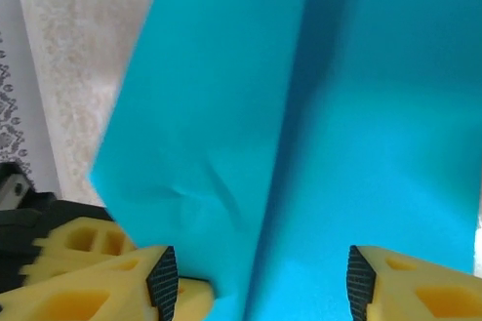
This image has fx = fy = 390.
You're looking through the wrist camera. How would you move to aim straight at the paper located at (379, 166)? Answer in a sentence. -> The offset is 0.037 m to the right and 0.007 m up.
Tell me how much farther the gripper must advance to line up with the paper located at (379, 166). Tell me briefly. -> 0.033 m ahead.
